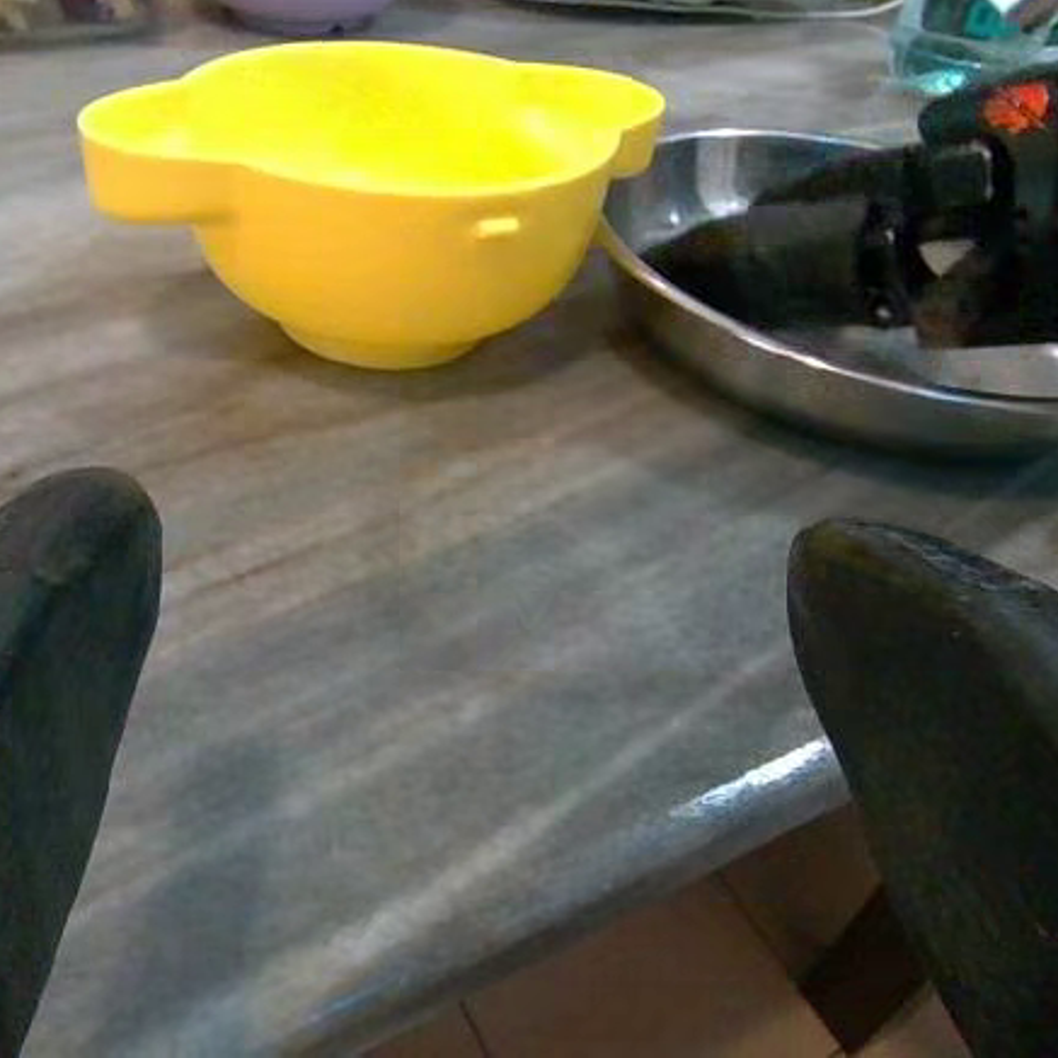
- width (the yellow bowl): 0.114 m
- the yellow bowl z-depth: 0.194 m
